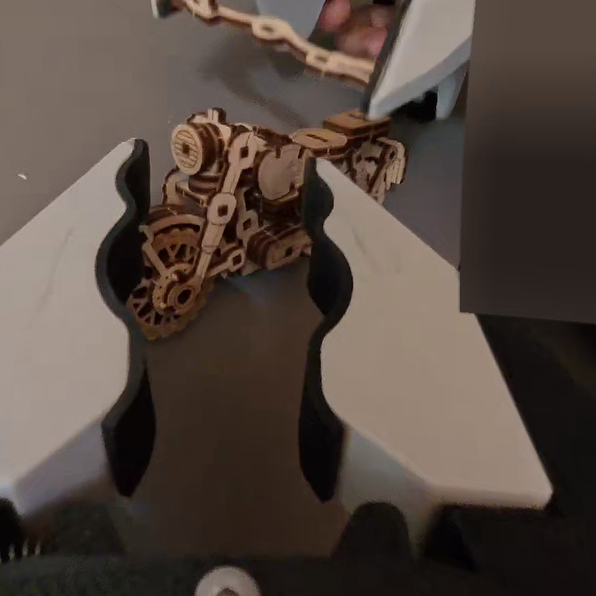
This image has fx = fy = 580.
the spot at pixel (219, 241) depth value (meters) = 0.155
closest between the spot at pixel (458, 557) and the spot at pixel (247, 263) = spot at pixel (458, 557)
real distance the spot at pixel (458, 557) to the spot at pixel (58, 157) (meters) = 0.153
